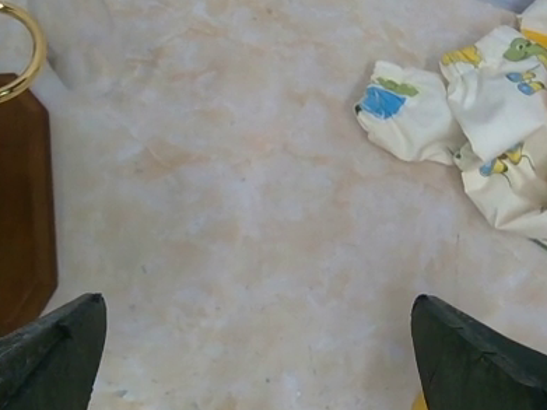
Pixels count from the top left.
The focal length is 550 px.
Q1. How far is the point at 456,361 from me, looking through this camera (centimeters)? Format: JSON
A1. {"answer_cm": 11.3}

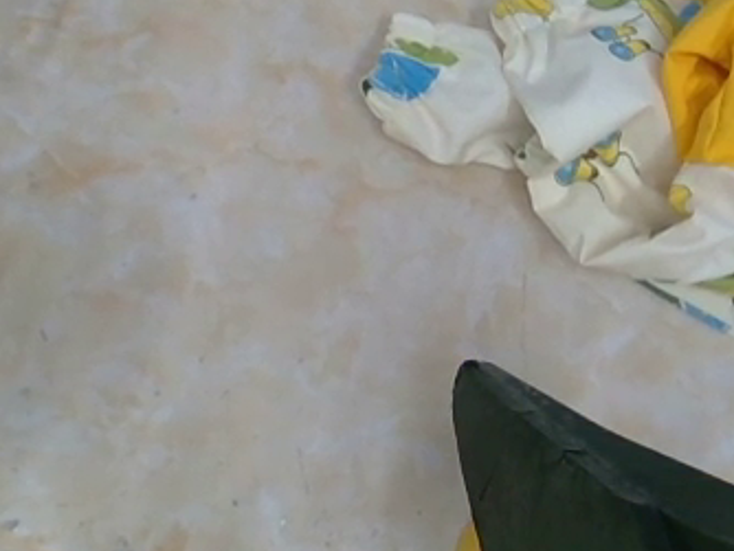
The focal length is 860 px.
Q2. How far is the point at 245,161 from me, looking through this camera (centimeters)? Format: JSON
A2. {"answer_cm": 48.1}

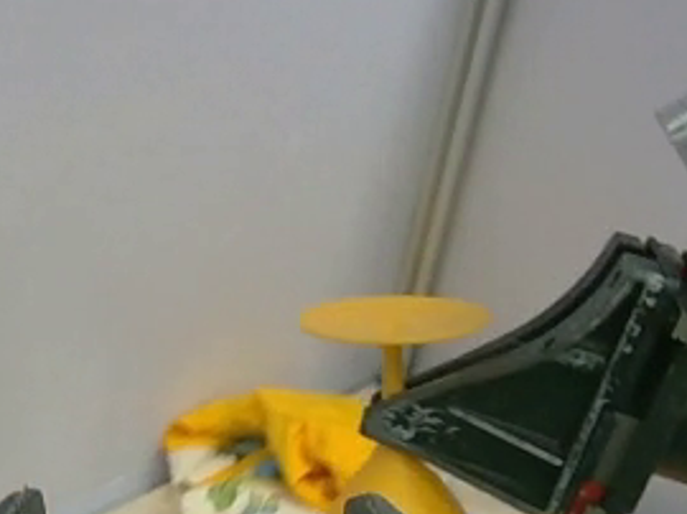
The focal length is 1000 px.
Q3. How far is the point at 164,319 from me, looking through this camera (centimeters)? Format: JSON
A3. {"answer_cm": 77.3}

